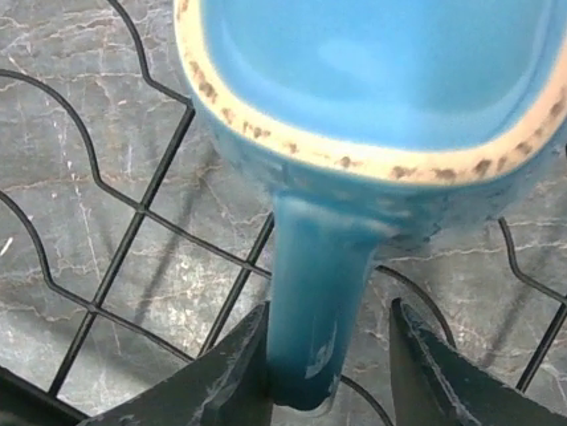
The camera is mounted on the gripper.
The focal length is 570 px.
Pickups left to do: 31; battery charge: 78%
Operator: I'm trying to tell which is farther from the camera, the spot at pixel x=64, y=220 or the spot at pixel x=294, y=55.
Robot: The spot at pixel x=64, y=220.
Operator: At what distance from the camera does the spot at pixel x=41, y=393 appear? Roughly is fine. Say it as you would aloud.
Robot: Nineteen centimetres.
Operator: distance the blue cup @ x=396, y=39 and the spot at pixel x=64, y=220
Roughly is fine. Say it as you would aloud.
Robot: Seventeen centimetres.
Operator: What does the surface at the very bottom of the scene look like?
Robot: It is a grey, stone-like surface with pale veins and marks.
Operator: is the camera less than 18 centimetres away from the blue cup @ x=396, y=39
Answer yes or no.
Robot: Yes.
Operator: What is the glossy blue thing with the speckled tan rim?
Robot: It is a mug with a handle.
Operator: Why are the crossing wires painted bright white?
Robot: The wires aren't white; they are black.
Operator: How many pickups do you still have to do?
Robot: I have 31 pickups left to do.
